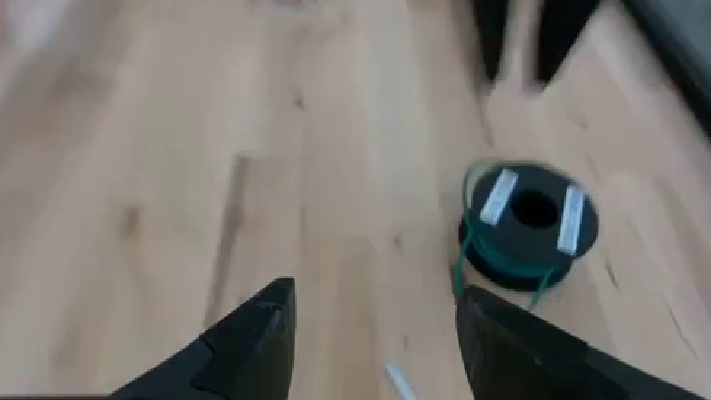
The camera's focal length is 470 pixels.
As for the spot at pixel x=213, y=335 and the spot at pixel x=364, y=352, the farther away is the spot at pixel x=364, y=352.
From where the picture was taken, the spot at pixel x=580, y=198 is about 0.267 m away.
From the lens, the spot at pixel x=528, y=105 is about 0.378 m away.
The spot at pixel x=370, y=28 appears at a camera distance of 0.417 m.
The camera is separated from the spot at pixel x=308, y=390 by 0.216 m.
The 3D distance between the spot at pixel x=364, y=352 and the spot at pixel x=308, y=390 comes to 0.033 m.
